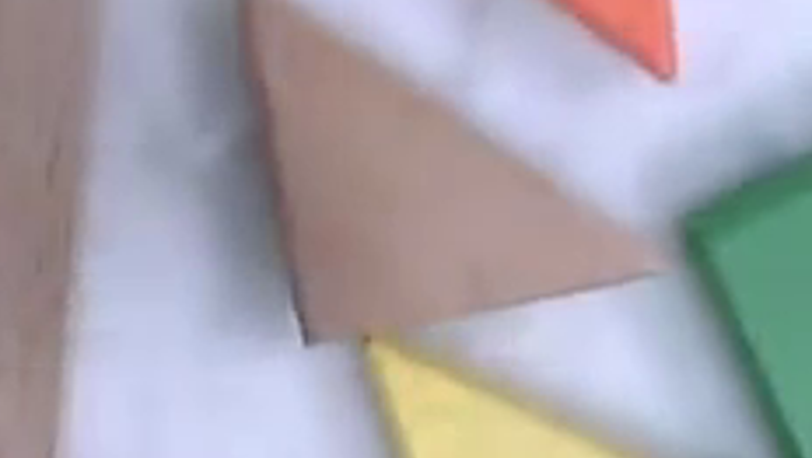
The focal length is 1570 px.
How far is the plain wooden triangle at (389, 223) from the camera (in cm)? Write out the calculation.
Actual span: about 2.5 cm
Opposite edges: (313, 341), (460, 115)
Apparent span = sqrt((460 - 313)^2 + (341 - 115)^2) = 270 px
Distance from the camera = focal length * actual span / apparent span = 1570 * 2.5 / 270 = 14.5 cm
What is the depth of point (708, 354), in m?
0.154
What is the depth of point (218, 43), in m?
0.148
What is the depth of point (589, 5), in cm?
13.8
